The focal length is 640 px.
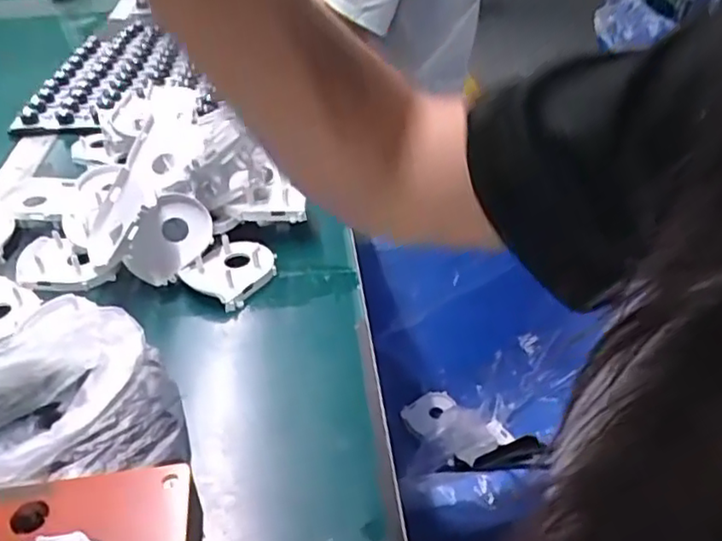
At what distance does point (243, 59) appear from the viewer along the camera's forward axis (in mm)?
732

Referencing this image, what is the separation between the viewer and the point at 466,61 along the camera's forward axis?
1.17 meters

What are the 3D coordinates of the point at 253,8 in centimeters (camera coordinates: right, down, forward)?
(-11.7, -28.5, 69.4)

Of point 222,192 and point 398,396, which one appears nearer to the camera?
point 222,192

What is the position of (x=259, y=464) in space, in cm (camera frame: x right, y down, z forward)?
(-6.6, 12.8, 41.9)

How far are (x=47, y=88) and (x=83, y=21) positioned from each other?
473 millimetres

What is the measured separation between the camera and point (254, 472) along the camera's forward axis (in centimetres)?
41.3

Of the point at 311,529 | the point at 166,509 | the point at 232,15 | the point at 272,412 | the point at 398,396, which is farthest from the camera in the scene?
the point at 398,396

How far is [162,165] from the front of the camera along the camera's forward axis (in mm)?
592

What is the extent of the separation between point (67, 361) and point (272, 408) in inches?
5.94

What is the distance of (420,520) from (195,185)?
353mm

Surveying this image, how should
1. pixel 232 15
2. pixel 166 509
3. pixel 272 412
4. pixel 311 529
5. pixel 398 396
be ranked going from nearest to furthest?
pixel 166 509, pixel 311 529, pixel 272 412, pixel 232 15, pixel 398 396

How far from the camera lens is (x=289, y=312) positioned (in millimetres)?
532

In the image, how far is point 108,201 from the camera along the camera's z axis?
22.25 inches

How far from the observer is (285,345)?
0.51 meters

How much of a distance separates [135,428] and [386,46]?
0.80 metres

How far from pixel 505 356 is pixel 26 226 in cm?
69.9

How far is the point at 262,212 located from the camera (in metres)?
0.59

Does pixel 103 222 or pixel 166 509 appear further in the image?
pixel 103 222

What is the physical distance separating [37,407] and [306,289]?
224mm

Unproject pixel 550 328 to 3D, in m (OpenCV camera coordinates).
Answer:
(0.292, 0.089, 0.984)

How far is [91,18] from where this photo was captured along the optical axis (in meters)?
1.23

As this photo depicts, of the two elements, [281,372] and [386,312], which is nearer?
[281,372]
